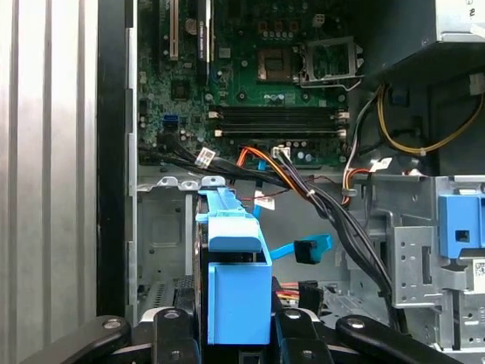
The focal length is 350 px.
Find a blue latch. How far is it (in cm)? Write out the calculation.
Location: (461, 211)
Endpoints: (461, 195), (461, 250)
Span in pixels = 250 - 195 = 55 px
Physical span: about 4.1 cm
Depth = focal length * physical span / span in pixels = 350 * 4.1 / 55 = 26.1 cm
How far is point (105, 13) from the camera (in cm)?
24.2
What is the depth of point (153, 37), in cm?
40.1
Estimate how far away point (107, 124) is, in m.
0.24
